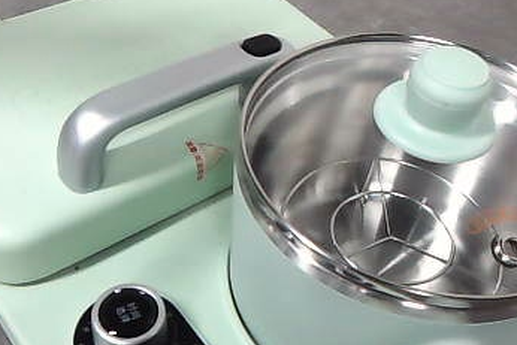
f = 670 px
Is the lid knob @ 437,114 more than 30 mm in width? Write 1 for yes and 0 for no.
1
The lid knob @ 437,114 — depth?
9.9 in
